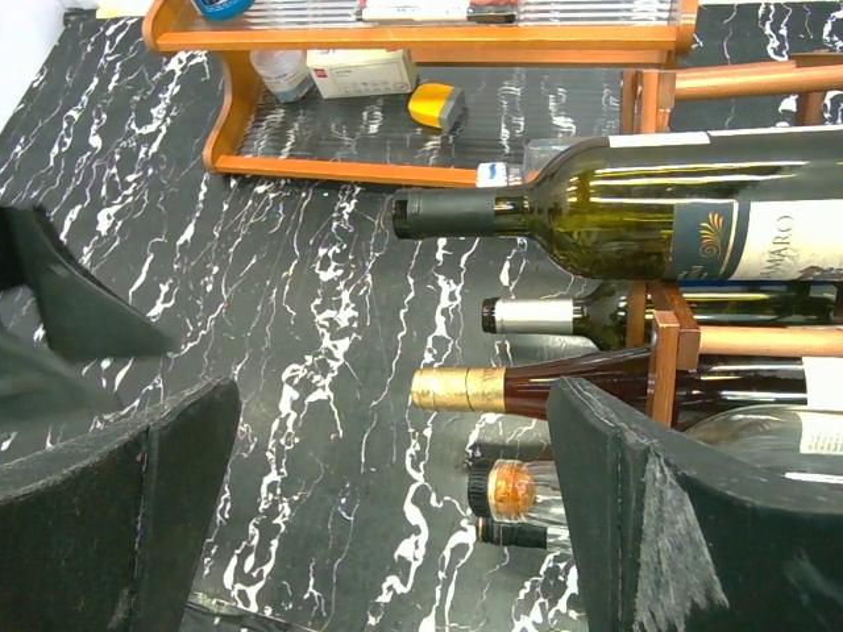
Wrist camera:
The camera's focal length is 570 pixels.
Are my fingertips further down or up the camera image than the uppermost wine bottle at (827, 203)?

Down

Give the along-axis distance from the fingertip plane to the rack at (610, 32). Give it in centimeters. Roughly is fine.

About 36 centimeters

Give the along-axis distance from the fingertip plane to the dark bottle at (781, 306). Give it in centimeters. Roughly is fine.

About 11 centimeters

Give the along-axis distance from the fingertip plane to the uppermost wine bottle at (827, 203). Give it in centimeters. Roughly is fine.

About 11 centimeters

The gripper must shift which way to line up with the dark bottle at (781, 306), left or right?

Right

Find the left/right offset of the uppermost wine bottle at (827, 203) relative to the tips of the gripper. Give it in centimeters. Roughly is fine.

Right 19 centimeters

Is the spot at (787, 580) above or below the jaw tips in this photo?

Below

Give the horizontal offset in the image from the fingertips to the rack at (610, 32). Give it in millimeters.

Right 154 millimeters

